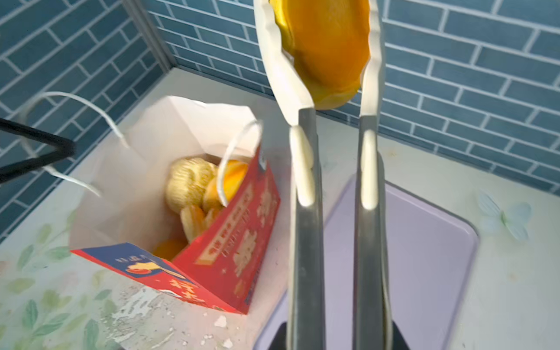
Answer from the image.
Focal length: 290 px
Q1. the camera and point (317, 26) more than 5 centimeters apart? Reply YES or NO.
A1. YES.

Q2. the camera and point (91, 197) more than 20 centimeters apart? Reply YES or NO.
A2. YES.

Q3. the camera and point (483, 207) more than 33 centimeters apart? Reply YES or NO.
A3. YES.

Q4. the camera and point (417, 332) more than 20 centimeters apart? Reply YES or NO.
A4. YES.

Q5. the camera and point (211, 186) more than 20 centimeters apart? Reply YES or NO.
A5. YES.

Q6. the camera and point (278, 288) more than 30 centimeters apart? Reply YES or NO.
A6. YES.

